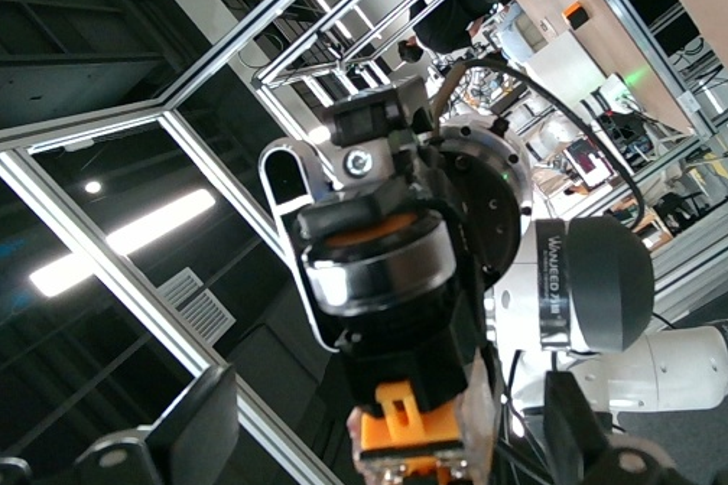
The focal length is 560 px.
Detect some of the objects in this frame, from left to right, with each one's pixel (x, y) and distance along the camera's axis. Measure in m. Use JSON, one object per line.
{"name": "black plastic part", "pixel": [376, 113], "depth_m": 0.202}
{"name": "black plastic part", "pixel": [435, 358], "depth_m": 0.167}
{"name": "black plastic part", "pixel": [494, 214], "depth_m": 0.263}
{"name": "black plastic part", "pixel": [611, 273], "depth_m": 0.328}

